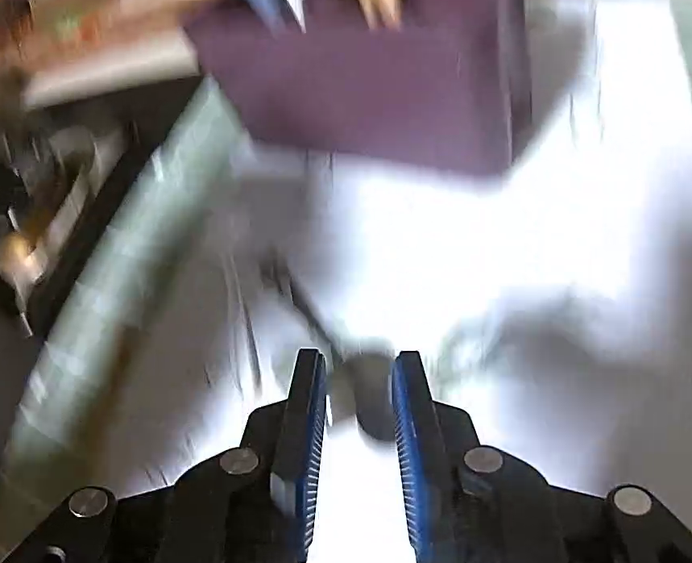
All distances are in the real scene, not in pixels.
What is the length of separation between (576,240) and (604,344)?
0.056m

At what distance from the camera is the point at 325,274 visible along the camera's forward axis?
0.269 m

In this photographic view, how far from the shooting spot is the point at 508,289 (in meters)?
0.227

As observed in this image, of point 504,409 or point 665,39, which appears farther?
point 665,39

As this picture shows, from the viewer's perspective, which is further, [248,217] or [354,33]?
[248,217]

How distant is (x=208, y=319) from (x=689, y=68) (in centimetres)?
34.6

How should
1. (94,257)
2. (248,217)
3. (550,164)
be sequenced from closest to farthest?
(550,164)
(248,217)
(94,257)

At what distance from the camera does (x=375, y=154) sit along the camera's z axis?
0.268m

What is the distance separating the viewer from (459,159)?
24.0 centimetres

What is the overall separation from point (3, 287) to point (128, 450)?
175mm

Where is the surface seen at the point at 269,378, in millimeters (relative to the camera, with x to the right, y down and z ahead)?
(-39, 50, 249)

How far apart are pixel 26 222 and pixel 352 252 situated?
11.55 inches

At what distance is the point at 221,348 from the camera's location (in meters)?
0.269

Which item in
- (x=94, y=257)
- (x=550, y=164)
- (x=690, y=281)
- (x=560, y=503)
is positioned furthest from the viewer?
(x=94, y=257)

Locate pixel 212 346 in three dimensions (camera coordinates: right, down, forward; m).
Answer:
(-0.075, 0.037, 0.270)

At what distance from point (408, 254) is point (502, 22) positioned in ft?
0.414

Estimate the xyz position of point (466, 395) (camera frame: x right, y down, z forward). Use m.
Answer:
(0.052, 0.051, 0.211)

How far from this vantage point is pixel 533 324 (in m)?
0.215

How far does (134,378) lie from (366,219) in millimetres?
167

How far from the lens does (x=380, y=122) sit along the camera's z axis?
24.1cm

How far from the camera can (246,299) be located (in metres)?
0.278

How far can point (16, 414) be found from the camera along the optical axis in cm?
29.4

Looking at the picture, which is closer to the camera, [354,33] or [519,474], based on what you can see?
[519,474]
